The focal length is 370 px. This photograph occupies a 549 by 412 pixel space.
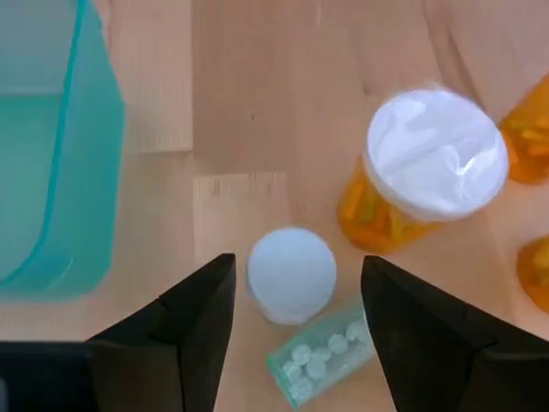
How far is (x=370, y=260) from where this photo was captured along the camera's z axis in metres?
0.099

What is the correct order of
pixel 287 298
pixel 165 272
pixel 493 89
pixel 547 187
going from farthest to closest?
1. pixel 493 89
2. pixel 547 187
3. pixel 165 272
4. pixel 287 298

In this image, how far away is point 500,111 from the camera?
0.205m

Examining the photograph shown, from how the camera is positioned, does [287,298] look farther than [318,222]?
No

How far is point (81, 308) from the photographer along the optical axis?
16.0 centimetres

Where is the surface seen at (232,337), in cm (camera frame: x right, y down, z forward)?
(-1.8, 5.6, 15.8)

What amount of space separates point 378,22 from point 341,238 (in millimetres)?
140

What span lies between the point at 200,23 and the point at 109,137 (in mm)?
99

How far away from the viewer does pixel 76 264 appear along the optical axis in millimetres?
129

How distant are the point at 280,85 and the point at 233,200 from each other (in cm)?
7.3

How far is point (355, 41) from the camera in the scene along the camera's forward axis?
219 millimetres

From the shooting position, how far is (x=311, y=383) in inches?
5.69

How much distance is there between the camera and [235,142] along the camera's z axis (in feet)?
0.631

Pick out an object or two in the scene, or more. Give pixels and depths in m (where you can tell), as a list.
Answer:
- wider amber bottle (418, 172): 0.116 m
- small clear bottle (311, 342)

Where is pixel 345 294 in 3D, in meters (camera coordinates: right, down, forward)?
(0.032, 0.040, 0.166)

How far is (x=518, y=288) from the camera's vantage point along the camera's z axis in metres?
0.170

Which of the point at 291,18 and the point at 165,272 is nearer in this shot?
the point at 165,272

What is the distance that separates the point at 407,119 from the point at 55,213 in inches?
4.53
